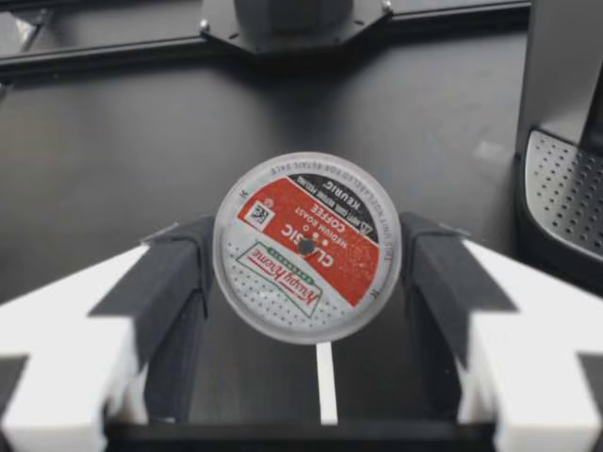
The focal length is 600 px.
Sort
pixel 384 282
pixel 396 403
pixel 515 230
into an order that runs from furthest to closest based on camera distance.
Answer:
pixel 515 230
pixel 396 403
pixel 384 282

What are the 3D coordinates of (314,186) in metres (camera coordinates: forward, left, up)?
(0.121, -0.003, 0.010)

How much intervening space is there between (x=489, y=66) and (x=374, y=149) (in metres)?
0.16

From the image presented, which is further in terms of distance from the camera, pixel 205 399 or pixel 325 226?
pixel 205 399

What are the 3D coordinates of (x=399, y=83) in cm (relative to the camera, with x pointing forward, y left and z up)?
(56.4, -9.4, 14.3)

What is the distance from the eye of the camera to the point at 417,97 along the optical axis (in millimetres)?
546

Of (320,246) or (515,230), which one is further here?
(515,230)

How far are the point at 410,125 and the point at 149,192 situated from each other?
227 mm

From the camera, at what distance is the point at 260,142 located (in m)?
0.52

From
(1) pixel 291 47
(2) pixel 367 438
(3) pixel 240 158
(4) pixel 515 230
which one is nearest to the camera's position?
(2) pixel 367 438

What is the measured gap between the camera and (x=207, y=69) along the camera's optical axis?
615 millimetres

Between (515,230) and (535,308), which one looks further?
(515,230)

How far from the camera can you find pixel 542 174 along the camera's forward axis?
16.42 inches

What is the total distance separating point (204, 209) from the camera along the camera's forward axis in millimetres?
467

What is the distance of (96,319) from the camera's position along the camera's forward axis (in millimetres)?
71

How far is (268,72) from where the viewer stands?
0.60 metres

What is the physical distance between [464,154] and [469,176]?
0.03m

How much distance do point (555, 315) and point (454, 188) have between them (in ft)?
1.31

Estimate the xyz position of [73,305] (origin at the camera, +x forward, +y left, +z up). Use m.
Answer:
(0.075, 0.028, -0.009)

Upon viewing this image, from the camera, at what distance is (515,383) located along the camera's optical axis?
0.198 ft

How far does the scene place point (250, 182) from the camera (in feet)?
0.40

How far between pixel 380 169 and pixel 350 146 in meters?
0.04

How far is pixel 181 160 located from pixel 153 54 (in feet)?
0.61
